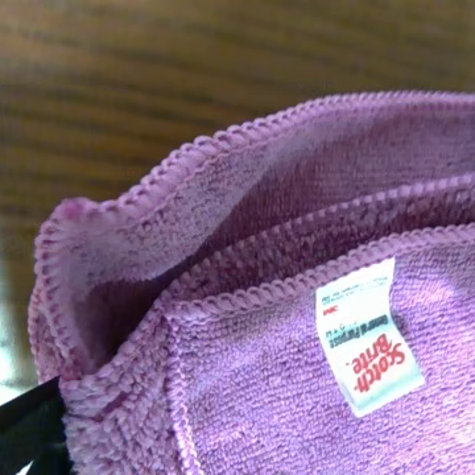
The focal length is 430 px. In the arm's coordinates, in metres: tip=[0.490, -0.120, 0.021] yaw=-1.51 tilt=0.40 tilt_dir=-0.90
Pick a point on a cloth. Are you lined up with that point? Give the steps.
Cloth: pixel (453, 184)
Spot straight below the gripper: (276, 357)
Error right in the image: about 0.045 m
Error up in the image: about 0.043 m
Image right, in the arm's axes = (cos(yaw), sin(yaw)) = (cos(-1.51), sin(-1.51)) = (0.061, -0.998)
Image up, in the arm's axes = (-sin(yaw), cos(yaw)) = (0.998, 0.061)
Move = error right * image right + error up * image up = 0.045 * (0.061, -0.998) + 0.043 * (0.998, 0.061) = (0.046, -0.042) m
New position = tip + move = (0.490, -0.120) + (0.046, -0.042) = (0.536, -0.162) m
Distance to move = sqrt(0.046^2 + (-0.042)^2) = 0.062 m
Lined up (within 0.02 m)? 0.062 >= 0.02, so no
